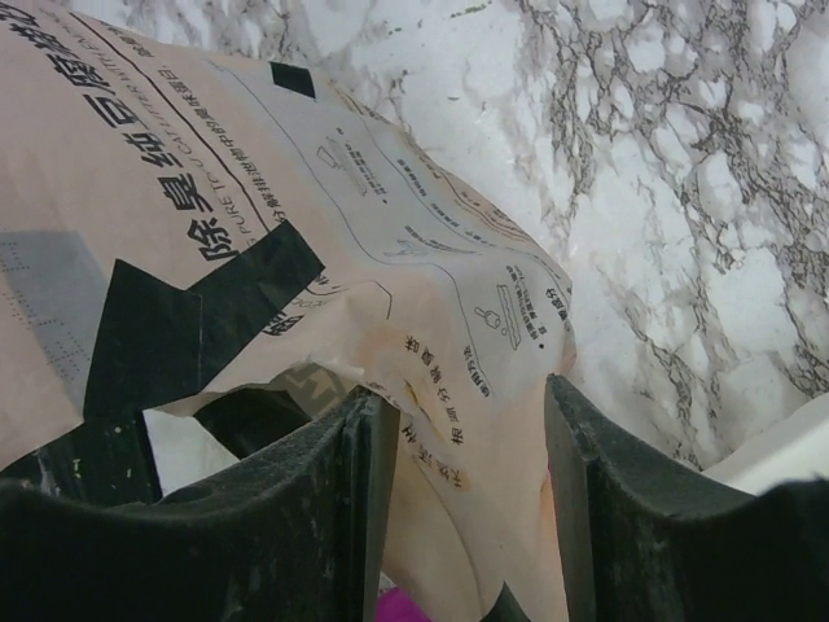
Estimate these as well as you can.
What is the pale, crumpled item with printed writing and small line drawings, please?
A cat litter bag.
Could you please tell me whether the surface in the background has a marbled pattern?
Yes, it does.
Robot, how far are your fingertips from the bag located at [132, 193] (inches)?
3.5
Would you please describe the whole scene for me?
Two dark gripper fingers reach in from the bottom of the view towards a crumpled, pale pinkish bag printed with Chinese and English text and small line drawings. The bag has black patches on it and lies on a white surface with grey veining. Part of a smooth white object shows at the lower right, and a bit of bright magenta is visible at the bottom.
